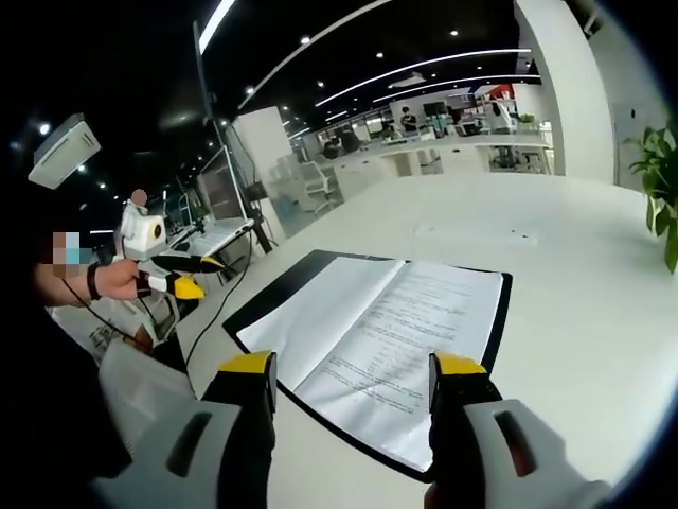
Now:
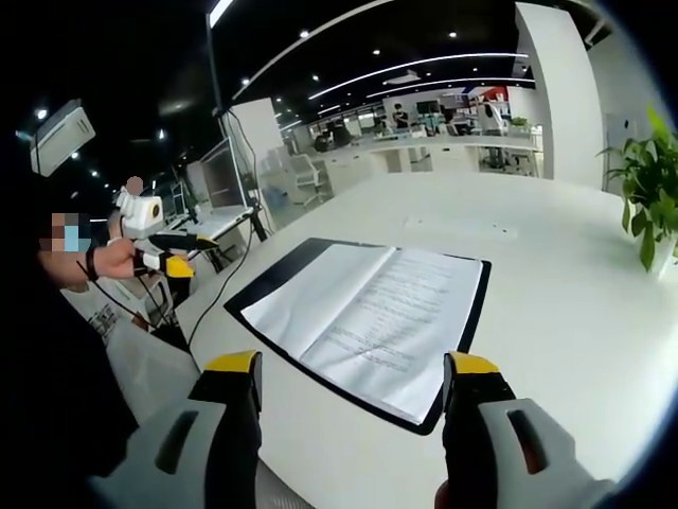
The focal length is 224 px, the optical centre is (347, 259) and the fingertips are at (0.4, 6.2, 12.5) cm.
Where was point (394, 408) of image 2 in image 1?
[397, 455]
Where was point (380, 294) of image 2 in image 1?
[387, 317]
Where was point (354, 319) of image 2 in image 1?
[355, 348]
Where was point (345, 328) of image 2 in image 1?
[345, 358]
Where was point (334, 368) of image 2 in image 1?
[331, 405]
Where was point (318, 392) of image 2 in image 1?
[314, 429]
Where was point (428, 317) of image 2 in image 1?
[440, 345]
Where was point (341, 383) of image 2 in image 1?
[338, 422]
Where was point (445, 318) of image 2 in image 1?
[460, 345]
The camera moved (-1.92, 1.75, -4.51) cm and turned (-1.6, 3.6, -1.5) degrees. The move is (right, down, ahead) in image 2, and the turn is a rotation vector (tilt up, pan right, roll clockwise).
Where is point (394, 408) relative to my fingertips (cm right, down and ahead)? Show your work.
In image 1: (397, 455)
Lens distortion: too large to triangulate
Estimated depth ≈ 19.7 cm
Right of the camera ≈ 5.1 cm
Down from the camera ≈ 16.0 cm
Offset = (right, down, depth) − fingertips = (5.1, 16.0, 19.7) − (0.4, 6.2, 12.5) = (4.7, 9.8, 7.2) cm
Between the fingers? no
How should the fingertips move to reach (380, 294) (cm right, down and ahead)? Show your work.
In image 1: (387, 317)
Lens distortion: too large to triangulate
Estimated depth ≈ 35.6 cm
Right of the camera ≈ 5.4 cm
Down from the camera ≈ 5.7 cm
Offset = (right, down, depth) − fingertips = (5.4, 5.7, 35.6) − (0.4, 6.2, 12.5) = (5.0, -0.5, 23.1) cm
Between the fingers? no
